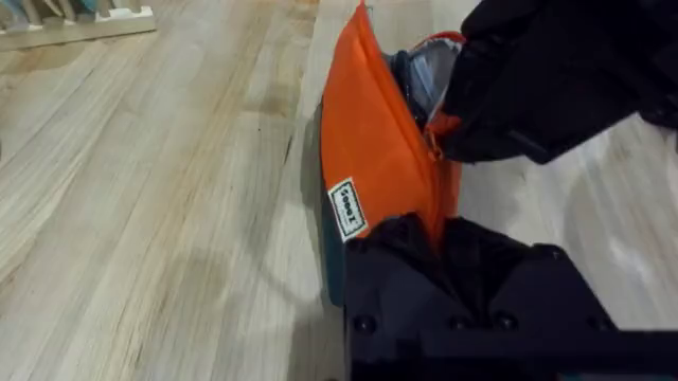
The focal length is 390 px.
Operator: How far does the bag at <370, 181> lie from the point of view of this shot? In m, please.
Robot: 0.227 meters.
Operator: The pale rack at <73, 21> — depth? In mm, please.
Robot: 322 millimeters.
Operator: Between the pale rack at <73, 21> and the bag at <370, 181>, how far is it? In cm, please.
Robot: 29.1 centimeters.
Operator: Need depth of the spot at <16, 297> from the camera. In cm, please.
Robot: 21.5 centimeters.
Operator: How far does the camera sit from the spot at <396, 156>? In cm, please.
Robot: 21.6 centimeters.
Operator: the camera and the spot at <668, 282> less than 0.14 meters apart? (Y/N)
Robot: N.
